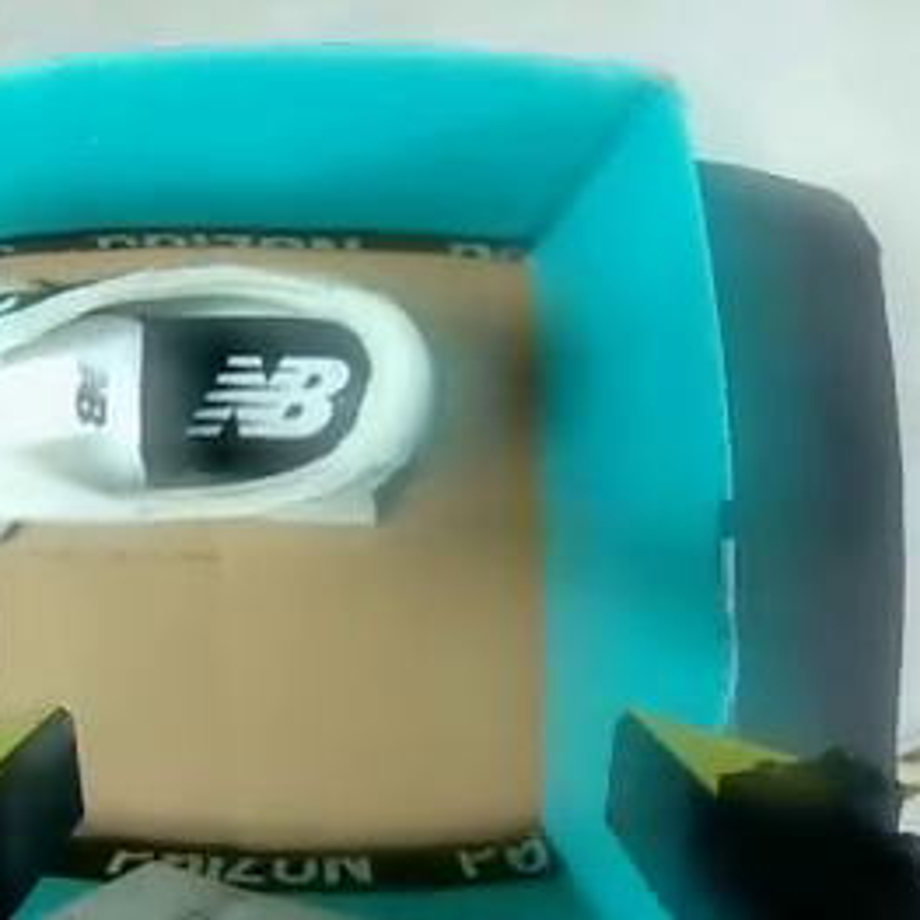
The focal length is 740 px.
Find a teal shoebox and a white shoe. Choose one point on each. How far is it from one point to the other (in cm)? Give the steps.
Teal shoebox: at (372, 145), depth ≈ 22.2 cm
White shoe: at (148, 393), depth ≈ 23.5 cm
Gap in the image plane ≈ 10.7 cm
Depth gap = 23.5 - 22.2 = 1.3 cm
Total distance = √(gap in the image plane² + depth gap²) = √(10.7² + 1.3²) = 10.8 cm
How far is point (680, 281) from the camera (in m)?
0.183
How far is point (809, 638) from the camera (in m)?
0.323
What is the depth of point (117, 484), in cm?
22.6
